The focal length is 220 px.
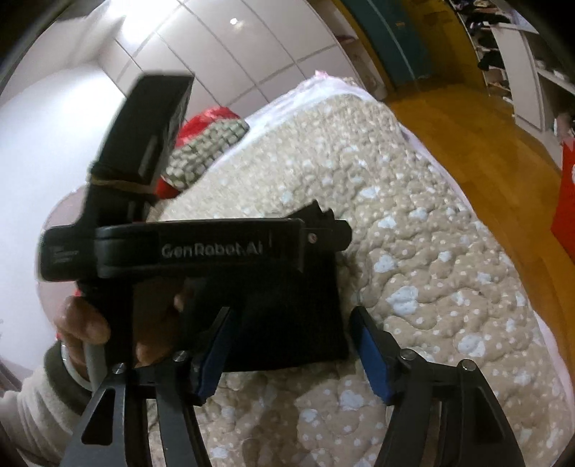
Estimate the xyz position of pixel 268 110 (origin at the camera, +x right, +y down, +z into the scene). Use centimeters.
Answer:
(-11.1, -78.0, 100.7)

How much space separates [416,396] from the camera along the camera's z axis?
0.050 m

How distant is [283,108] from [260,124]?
0.123 meters

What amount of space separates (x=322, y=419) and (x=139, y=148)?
0.487ft

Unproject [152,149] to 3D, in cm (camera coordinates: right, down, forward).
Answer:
(-5.7, -4.4, 7.3)

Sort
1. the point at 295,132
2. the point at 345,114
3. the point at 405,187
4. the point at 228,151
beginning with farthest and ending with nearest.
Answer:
the point at 228,151 > the point at 295,132 > the point at 345,114 > the point at 405,187

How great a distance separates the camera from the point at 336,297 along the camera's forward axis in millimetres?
125

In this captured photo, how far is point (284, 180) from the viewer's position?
0.269 meters

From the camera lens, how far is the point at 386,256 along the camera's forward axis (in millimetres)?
128

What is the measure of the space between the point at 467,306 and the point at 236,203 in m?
0.310

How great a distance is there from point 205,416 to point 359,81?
2.268m

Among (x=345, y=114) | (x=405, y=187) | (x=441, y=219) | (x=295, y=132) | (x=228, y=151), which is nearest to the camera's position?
(x=441, y=219)

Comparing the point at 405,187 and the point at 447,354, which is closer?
the point at 447,354

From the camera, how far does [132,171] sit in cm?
6.9

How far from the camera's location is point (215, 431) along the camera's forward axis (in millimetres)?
107

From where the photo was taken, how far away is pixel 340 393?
0.091 m

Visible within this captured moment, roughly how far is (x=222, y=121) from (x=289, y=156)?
781mm

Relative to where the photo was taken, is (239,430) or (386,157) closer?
(239,430)

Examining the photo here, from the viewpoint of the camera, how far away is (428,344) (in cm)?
8.6

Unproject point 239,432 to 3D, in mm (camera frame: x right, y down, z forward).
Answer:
(-30, 108, 100)

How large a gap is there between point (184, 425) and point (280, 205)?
0.706 feet

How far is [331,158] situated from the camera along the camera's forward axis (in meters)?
0.238

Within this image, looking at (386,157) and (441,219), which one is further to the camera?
(386,157)
